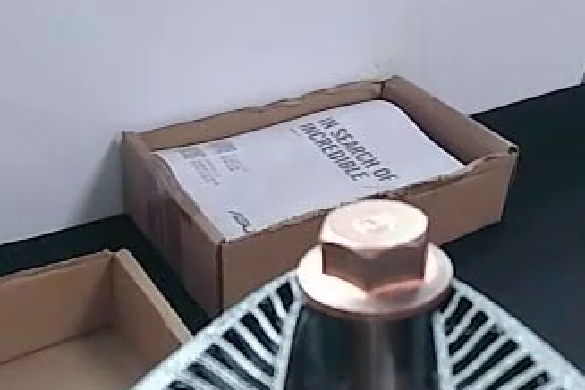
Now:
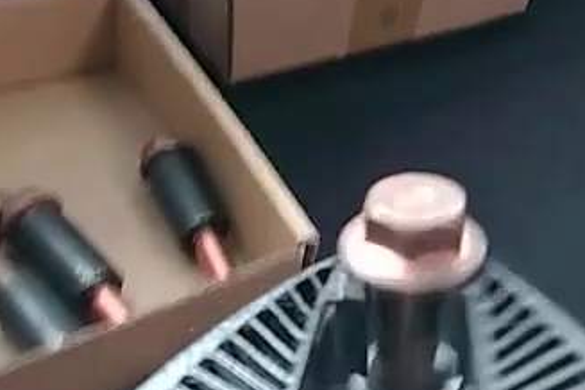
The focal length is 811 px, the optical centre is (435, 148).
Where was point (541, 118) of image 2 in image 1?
hidden
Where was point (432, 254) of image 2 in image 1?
moved
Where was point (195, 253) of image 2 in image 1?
out of view
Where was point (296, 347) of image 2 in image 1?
on the gripper
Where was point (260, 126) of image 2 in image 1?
hidden
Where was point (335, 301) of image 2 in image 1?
on the gripper
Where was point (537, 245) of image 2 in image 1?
out of view
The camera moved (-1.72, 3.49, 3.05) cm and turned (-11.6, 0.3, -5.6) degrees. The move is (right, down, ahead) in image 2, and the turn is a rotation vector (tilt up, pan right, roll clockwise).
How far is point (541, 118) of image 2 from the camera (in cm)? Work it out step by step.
Match in image 1: hidden, so can't triangulate
Depth by eye ≈ 50.7 cm
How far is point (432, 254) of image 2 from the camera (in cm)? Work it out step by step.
Match in image 1: it moved, so can't triangulate
Depth by eye ≈ 12.3 cm
